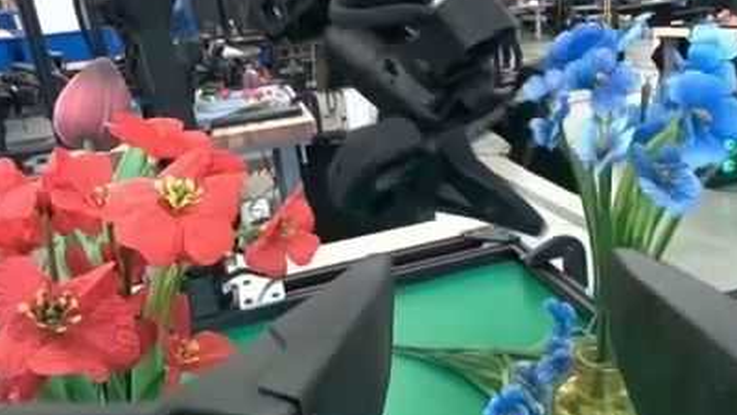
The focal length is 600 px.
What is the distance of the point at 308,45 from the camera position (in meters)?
0.456

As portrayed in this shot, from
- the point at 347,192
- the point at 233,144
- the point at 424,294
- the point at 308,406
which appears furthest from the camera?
the point at 233,144

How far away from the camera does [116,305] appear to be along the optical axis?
15.7 centimetres

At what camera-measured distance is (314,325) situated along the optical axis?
0.076m

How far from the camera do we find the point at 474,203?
0.354 m

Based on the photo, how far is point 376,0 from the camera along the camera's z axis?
0.391m

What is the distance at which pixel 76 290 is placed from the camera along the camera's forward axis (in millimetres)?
154

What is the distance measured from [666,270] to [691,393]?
21mm

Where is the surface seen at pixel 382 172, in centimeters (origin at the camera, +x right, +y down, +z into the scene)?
(0.9, -2.0, 33.4)

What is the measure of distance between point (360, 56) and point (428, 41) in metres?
0.056

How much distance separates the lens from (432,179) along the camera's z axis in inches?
13.94

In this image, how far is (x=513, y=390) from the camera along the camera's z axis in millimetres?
419

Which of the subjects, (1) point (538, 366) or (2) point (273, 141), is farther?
(2) point (273, 141)

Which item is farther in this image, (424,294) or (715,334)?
(424,294)

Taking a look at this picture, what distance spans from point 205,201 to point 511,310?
511mm

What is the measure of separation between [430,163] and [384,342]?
10.05 inches

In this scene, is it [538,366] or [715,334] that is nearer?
[715,334]

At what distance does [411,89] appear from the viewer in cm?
38.0

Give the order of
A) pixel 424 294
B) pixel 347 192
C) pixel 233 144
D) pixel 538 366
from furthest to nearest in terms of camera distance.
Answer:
pixel 233 144 > pixel 424 294 > pixel 538 366 > pixel 347 192

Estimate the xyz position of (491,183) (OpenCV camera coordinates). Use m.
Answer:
(0.073, -0.014, 0.347)

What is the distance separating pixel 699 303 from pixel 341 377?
0.158 feet

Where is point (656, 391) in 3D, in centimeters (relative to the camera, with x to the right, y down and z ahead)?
(4.1, 2.6, 8.2)

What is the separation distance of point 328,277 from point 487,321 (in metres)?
0.231
